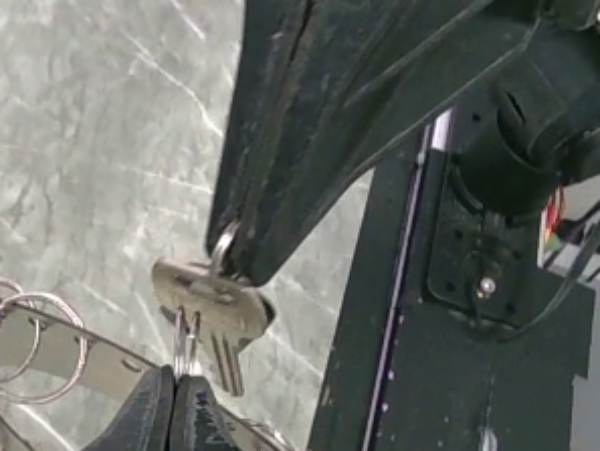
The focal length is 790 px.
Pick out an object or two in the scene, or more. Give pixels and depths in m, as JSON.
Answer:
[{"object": "silver-bladed key", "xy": [215, 312], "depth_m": 0.153}]

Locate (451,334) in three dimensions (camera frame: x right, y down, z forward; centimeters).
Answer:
(9.1, 6.7, 49.0)

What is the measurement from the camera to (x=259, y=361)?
449 millimetres

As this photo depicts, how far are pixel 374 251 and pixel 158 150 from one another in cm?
15.1

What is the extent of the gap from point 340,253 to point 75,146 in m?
0.178

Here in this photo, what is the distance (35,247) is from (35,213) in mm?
23

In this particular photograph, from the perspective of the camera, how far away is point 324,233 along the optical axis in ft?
1.658

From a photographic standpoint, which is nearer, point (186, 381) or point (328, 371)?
point (186, 381)

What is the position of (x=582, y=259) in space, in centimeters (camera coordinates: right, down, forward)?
(16.3, 2.1, 47.9)

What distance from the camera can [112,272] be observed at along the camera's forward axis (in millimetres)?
451

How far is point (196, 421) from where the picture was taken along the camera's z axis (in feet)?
0.369

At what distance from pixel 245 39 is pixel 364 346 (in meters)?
0.358

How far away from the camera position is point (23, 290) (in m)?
0.427

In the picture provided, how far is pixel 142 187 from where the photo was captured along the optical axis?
19.11 inches

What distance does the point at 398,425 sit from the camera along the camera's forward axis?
451 mm

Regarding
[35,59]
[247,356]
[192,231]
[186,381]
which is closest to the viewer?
[186,381]

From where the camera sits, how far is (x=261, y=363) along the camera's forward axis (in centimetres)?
44.8

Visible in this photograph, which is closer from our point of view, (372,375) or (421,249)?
(372,375)
